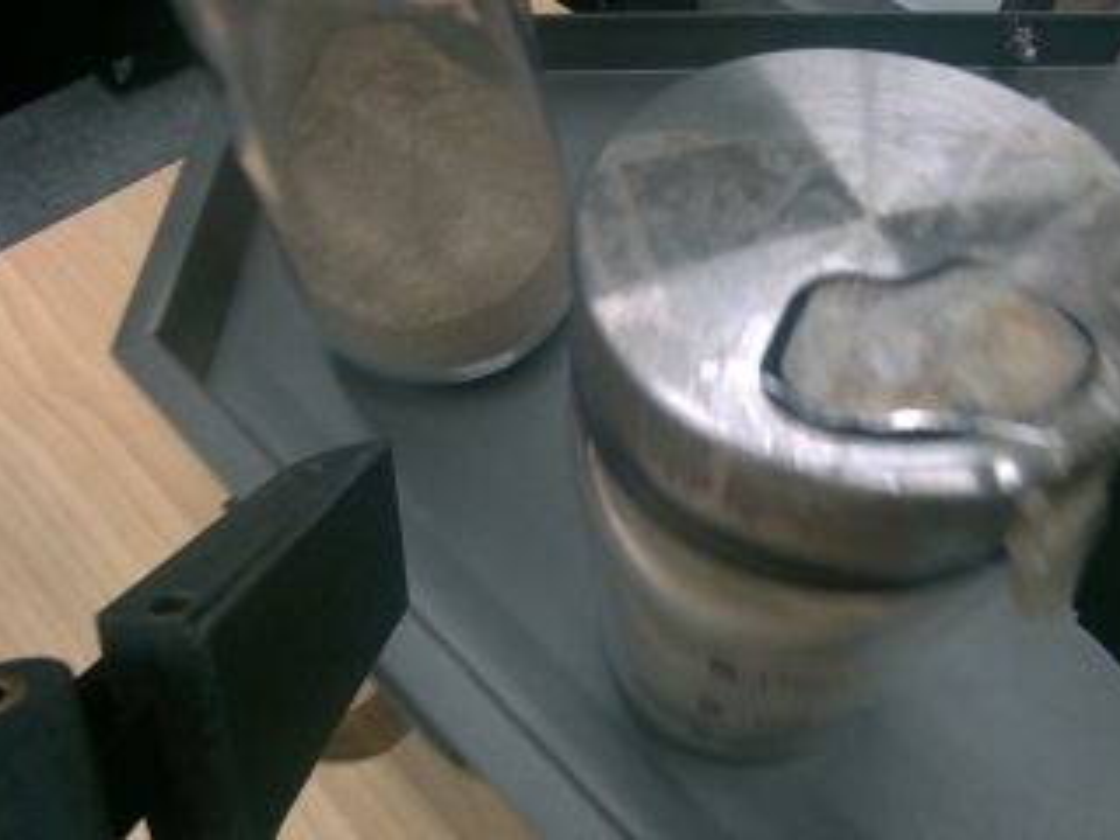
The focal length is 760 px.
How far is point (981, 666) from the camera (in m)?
0.146
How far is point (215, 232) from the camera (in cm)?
18.4
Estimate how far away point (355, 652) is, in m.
0.082
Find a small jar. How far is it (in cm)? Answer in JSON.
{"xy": [379, 89], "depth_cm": 12.1}
